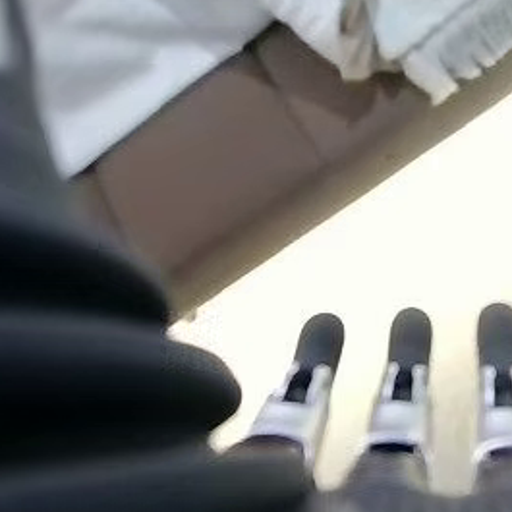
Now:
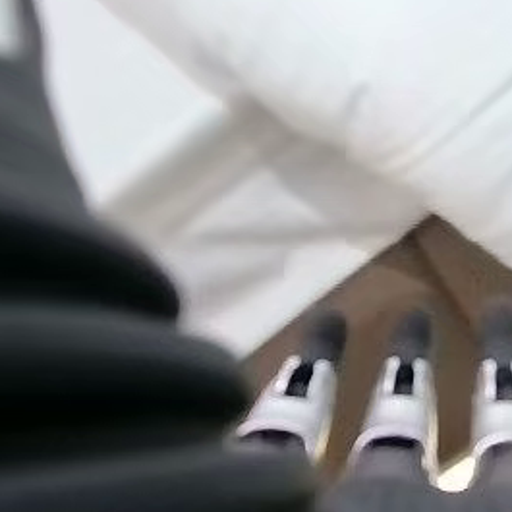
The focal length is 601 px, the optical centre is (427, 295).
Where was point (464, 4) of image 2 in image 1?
out of view
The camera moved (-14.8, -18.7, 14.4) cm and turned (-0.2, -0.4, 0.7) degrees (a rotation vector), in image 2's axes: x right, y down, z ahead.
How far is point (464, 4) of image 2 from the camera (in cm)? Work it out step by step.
Same point in image 1: out of view, so can't triangulate
Depth ≈ 24.3 cm
